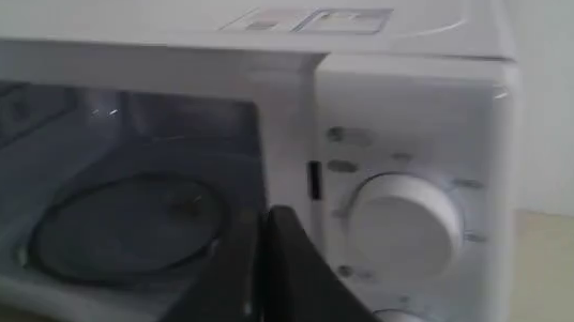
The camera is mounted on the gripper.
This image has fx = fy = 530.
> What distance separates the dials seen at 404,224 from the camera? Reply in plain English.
22.2 centimeters.
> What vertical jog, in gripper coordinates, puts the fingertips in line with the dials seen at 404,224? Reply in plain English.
Go 5.3 centimeters down.
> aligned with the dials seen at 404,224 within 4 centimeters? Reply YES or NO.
NO
